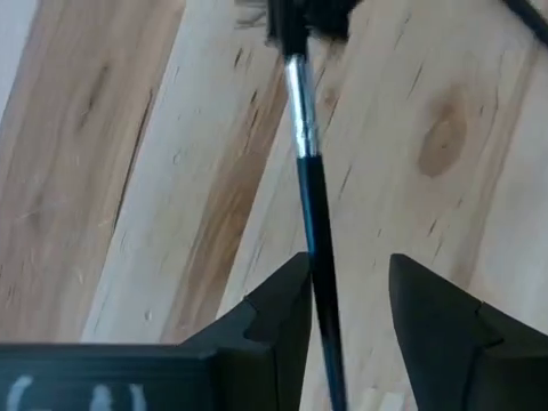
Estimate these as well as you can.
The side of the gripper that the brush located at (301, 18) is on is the left.
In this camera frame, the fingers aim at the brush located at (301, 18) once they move up.
